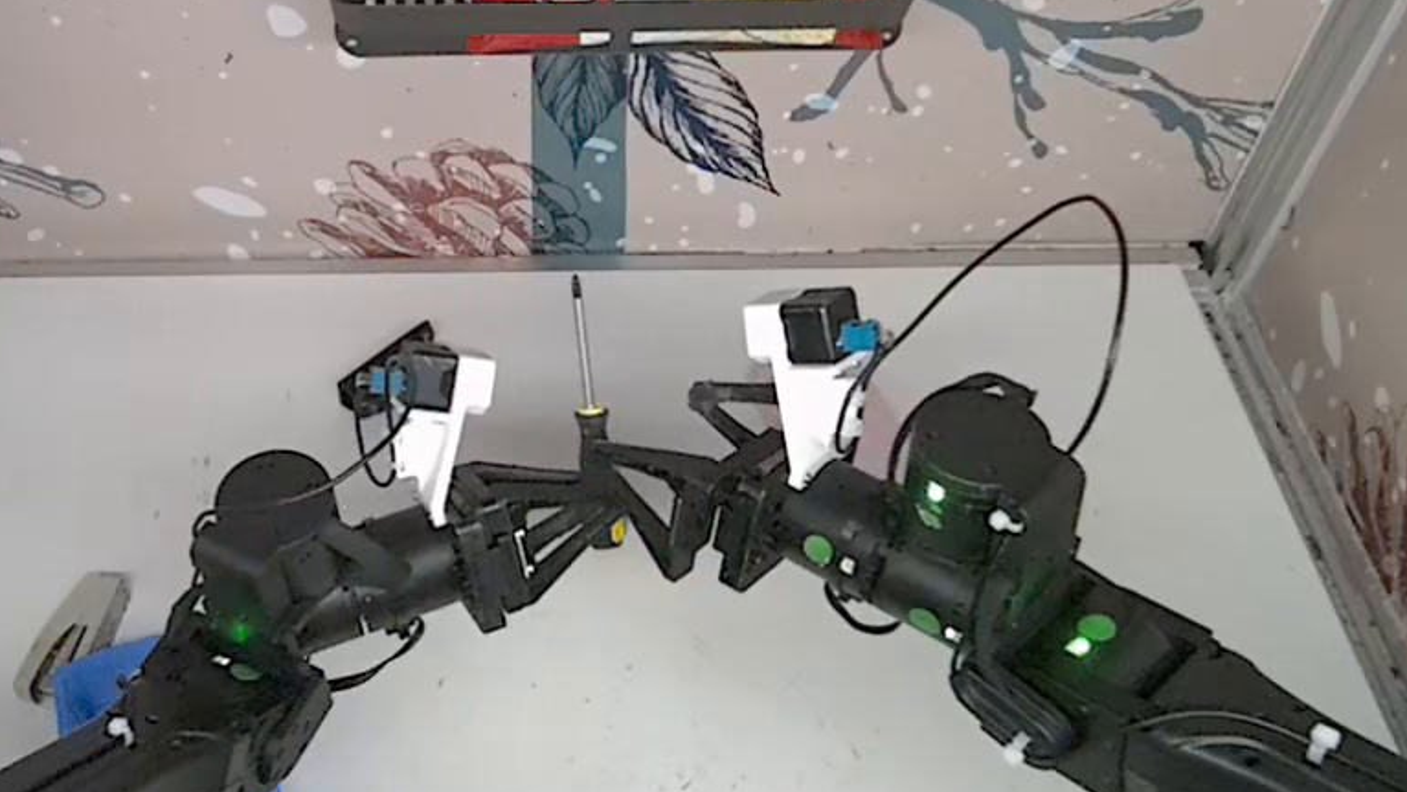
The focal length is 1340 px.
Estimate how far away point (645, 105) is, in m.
1.165
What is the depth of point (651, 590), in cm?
66.6
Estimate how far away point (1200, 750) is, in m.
0.523
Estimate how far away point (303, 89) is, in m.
1.129
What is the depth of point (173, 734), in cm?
59.5
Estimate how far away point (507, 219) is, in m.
1.250
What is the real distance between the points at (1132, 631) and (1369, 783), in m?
0.102
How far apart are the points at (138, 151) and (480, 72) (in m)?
0.313
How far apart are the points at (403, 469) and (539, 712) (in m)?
0.327
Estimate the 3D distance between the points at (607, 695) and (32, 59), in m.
0.695
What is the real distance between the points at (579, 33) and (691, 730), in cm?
49.4
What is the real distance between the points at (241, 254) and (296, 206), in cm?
7.9
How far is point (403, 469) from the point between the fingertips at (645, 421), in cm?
13.4
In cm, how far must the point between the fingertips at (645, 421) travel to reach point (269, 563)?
22.5
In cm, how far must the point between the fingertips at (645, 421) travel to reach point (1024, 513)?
23.3
